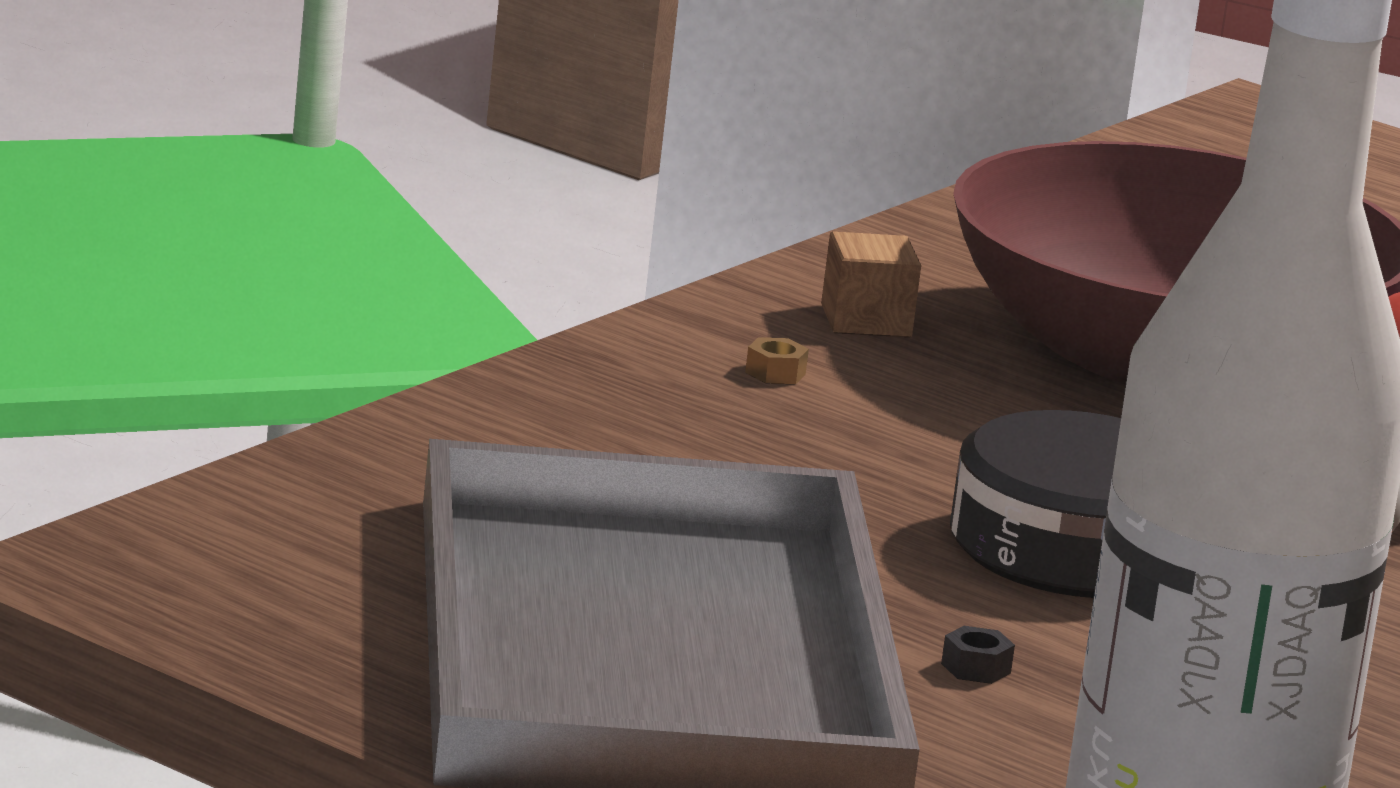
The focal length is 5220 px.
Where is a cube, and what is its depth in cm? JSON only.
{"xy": [871, 284], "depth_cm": 190.6}
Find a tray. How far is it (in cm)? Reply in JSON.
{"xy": [655, 625], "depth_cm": 164.4}
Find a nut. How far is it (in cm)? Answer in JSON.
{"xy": [977, 654], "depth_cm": 163.5}
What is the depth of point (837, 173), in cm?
380.3
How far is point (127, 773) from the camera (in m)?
3.55
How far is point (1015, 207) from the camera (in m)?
1.96
